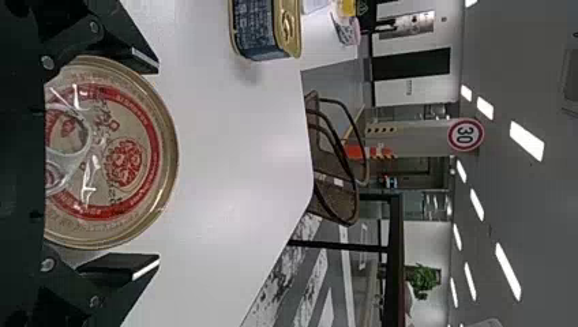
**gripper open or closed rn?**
open, jaws wide apart

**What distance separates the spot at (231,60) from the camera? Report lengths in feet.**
0.9 feet

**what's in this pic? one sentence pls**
A sideways view from a gripper camera of a round gold tin with red print between the jaws at a white table, with a rectangular tin nearby and chairs, a plant and a 30 sign in the indoor space behind.

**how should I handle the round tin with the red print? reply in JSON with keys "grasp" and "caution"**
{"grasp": "close the jaws on opposite sides of the rim", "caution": "keep clear of the lid's pull ring and don't squeeze hard enough to dent it"}

